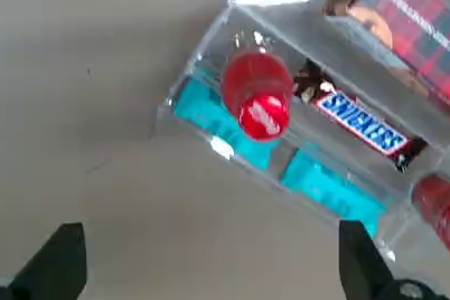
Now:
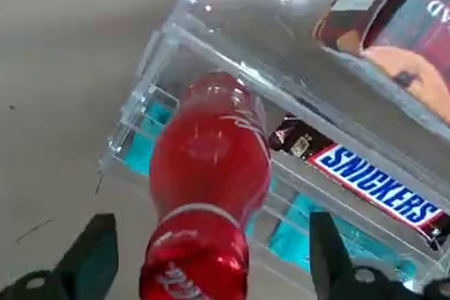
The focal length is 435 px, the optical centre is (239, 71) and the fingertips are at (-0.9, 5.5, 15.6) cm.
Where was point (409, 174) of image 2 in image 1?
[383, 113]
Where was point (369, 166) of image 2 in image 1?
[355, 108]
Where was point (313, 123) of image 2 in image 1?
[319, 69]
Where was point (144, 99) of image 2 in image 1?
[195, 64]
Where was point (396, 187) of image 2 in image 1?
[374, 123]
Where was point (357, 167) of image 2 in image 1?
[347, 109]
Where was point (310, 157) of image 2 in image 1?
[315, 101]
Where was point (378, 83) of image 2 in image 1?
[356, 34]
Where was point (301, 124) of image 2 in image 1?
[310, 76]
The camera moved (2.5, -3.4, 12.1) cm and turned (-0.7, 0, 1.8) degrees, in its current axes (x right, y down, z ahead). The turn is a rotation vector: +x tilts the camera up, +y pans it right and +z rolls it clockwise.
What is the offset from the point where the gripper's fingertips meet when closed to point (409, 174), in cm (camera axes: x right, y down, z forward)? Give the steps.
Match in image 1: (383, 113)
Lens distortion: small
Corrected for the turn = (383, 113) rotated by (0.7, 0, -1.8) degrees = (384, 103)
Parallax in y = 103 - 174 = -71 px
Pixels from centre = 103 - 71 = 32 px
Depth = (focal length × move down - pixels from centre × move ahead) / parallax = (435 × (-3.4) - 32 × 12.1) / (-71) = (-1479 - 387.2) / (-71) = -1866.2 / (-71) = 26.3 cm
Right of the camera = (x - centre x) × depth / focal length = (409 - 239) × 26.3 / 435 = 10.3 cm
Down from the camera = (y - centre y) × depth / focal length = (174 - 71) × 26.3 / 435 = 6.2 cm
Offset = (right, down, depth) - fingertips = (10.3, 6.2, 26.3) - (-0.9, 5.5, 15.6) = (11.2, 0.7, 10.7) cm
Would the fingertips close on that exact spot? no
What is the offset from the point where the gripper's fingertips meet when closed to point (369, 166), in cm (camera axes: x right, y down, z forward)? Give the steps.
Match in image 1: (355, 108)
Lens distortion: small
Corrected for the turn = (355, 108) rotated by (0.7, 0, -1.8) degrees = (356, 99)
Parallax in y = 99 - 166 = -67 px
Pixels from centre = 99 - 71 = 28 px
Depth = (focal length × move down - pixels from centre × move ahead) / parallax = (435 × (-3.4) - 28 × 12.1) / (-67) = (-1479 - 338.8) / (-67) = -1817.8 / (-67) = 27.1 cm
Right of the camera = (x - centre x) × depth / focal length = (369 - 239) × 27.1 / 435 = 8.1 cm
Down from the camera = (y - centre y) × depth / focal length = (166 - 71) × 27.1 / 435 = 5.9 cm
Offset = (right, down, depth) - fingertips = (8.1, 5.9, 27.1) - (-0.9, 5.5, 15.6) = (9.0, 0.4, 11.5) cm
Would the fingertips close on that exact spot? no
